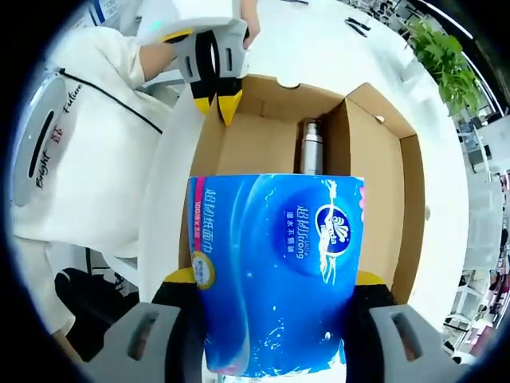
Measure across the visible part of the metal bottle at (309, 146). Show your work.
Physical size ≈ 3.1 cm
Opposite edges: (301, 146), (323, 146)
Size in the image = 323 − 301 = 22 px
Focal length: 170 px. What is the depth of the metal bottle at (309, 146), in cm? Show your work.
Distance = focal length × physical size ÷ size in the image = 170 × 3.1 ÷ 22 = 24.0 cm
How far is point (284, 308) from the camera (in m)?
0.061
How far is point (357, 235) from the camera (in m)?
0.070
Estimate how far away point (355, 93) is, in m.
0.169
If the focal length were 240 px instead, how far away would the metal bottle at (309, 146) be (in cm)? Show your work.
Distance = focal length × physical size ÷ size in the image = 240 × 3.1 ÷ 22 = 33.8 cm
